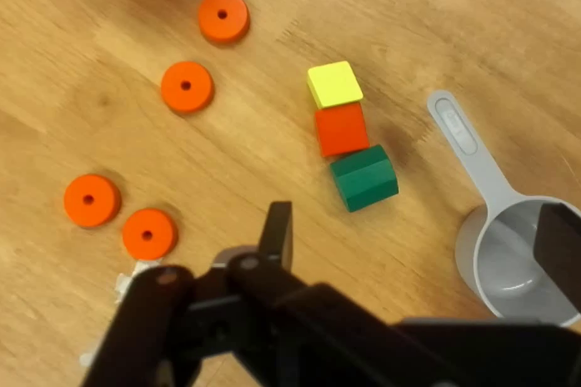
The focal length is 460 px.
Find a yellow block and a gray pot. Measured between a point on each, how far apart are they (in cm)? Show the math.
Yellow block: at (335, 85), depth ≈ 31.0 cm
Gray pot: at (511, 268), depth ≈ 34.5 cm
Gap in the image plane ≈ 18.7 cm
Depth gap = 34.5 − 31.0 = 3.5 cm
Straight-line distance = √(gap in the image plane² + depth gap²) = √(18.7² + 3.5²) = 19.0 cm
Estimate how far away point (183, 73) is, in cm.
32.9
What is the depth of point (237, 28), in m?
0.33
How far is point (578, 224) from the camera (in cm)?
13.7
